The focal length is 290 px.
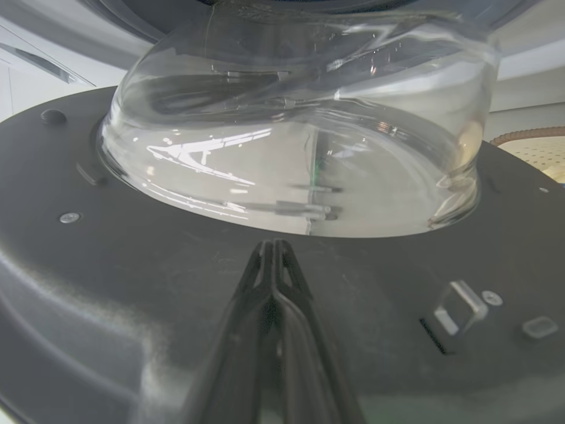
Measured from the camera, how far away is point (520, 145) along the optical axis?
397 mm

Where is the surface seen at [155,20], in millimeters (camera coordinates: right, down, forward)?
(-114, -172, 255)

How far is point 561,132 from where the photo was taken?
36.5cm

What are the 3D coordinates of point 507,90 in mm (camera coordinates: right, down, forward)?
(275, -149, 355)

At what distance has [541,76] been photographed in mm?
304

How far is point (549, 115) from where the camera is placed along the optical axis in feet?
1.31

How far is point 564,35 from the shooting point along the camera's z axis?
8.98 inches

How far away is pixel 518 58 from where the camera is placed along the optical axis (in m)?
0.28

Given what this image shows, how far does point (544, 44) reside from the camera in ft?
0.82

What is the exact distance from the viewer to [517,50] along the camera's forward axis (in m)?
0.27

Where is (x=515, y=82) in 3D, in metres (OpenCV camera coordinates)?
(0.266, -0.148, 0.330)

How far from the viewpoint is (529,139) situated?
38.4cm
